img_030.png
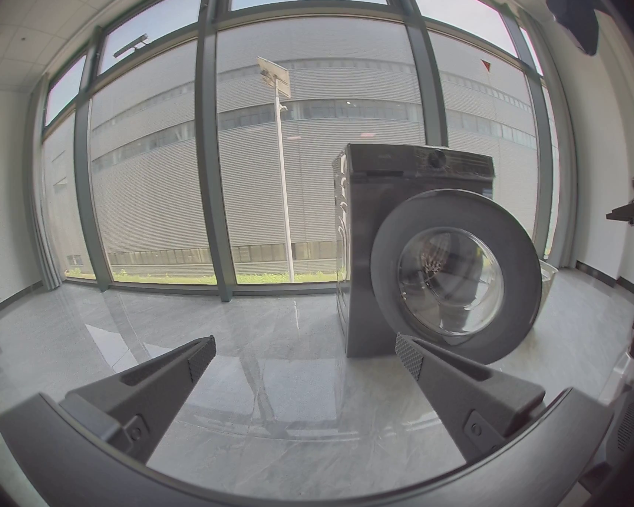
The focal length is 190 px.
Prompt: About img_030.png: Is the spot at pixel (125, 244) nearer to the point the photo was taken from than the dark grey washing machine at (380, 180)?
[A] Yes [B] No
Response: [B] No

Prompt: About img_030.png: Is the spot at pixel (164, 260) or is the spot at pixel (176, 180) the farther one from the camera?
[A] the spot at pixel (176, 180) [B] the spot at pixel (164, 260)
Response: [B] the spot at pixel (164, 260)

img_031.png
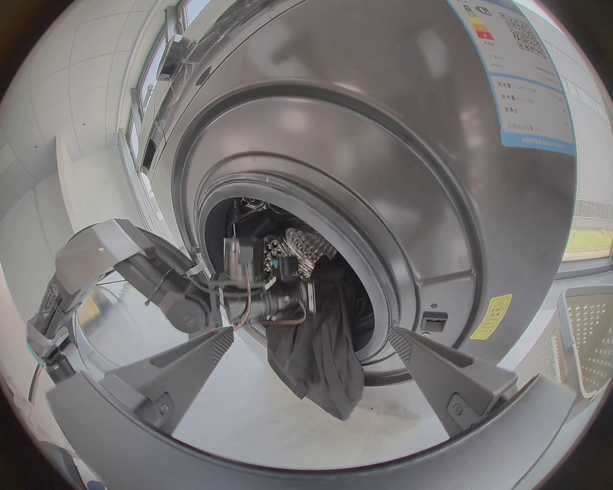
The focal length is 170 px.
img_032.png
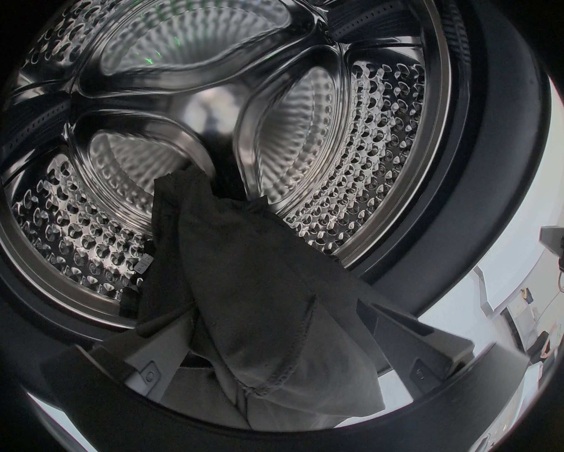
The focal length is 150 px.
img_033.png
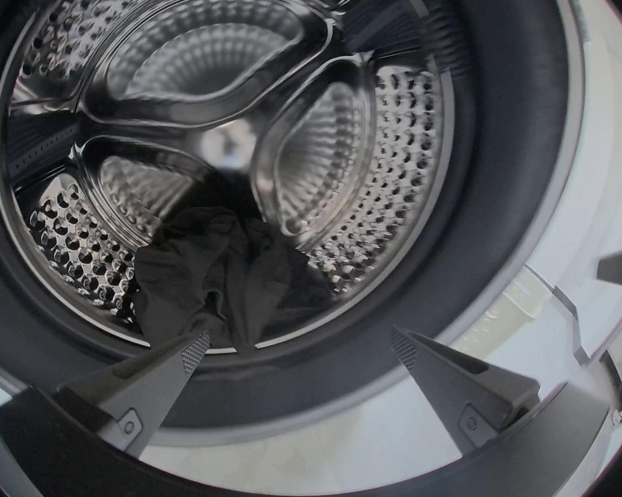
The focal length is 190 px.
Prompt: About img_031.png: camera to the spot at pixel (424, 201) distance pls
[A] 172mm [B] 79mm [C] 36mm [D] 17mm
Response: [B] 79mm

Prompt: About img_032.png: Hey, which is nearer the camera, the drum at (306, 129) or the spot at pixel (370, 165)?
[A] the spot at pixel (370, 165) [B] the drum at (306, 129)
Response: [A] the spot at pixel (370, 165)

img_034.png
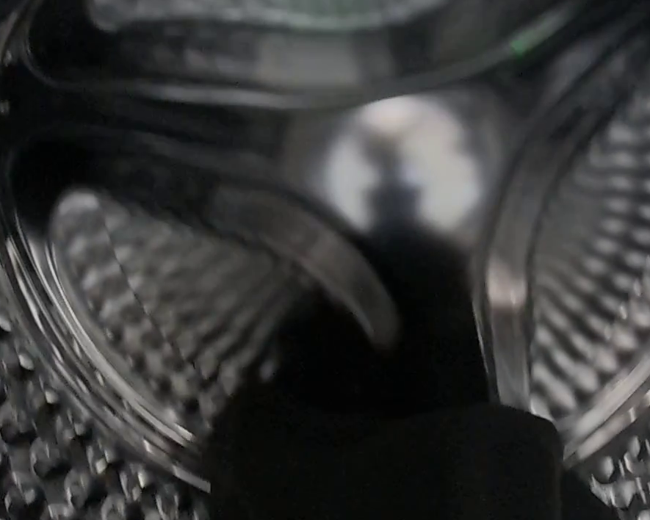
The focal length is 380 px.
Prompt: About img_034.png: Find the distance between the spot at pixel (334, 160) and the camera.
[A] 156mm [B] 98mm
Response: [A] 156mm

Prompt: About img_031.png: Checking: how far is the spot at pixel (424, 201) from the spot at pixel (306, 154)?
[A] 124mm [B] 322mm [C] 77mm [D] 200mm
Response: [C] 77mm

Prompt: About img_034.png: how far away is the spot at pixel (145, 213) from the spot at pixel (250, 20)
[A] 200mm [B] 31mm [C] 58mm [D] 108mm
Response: [D] 108mm

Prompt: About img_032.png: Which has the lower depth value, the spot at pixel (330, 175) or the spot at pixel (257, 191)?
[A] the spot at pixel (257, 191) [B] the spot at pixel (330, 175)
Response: [A] the spot at pixel (257, 191)

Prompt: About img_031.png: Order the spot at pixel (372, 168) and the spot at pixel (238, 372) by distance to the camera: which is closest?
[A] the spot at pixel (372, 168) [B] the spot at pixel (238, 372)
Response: [A] the spot at pixel (372, 168)

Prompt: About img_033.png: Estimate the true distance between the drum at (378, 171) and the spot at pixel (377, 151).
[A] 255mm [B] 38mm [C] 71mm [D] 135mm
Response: [B] 38mm

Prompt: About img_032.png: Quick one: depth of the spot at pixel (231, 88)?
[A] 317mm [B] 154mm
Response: [B] 154mm

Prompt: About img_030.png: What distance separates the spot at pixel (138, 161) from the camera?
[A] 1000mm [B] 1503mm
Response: [A] 1000mm

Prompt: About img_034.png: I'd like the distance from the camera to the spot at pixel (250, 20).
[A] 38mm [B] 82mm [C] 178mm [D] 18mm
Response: [C] 178mm

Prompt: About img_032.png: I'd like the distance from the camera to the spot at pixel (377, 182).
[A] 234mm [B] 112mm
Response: [A] 234mm

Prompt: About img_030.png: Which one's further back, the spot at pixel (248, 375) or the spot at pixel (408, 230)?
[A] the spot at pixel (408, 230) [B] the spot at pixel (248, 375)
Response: [B] the spot at pixel (248, 375)

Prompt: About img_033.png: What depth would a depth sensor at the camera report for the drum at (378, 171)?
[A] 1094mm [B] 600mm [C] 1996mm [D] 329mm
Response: [D] 329mm

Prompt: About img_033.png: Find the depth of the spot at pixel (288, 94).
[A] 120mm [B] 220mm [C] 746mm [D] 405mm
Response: [B] 220mm

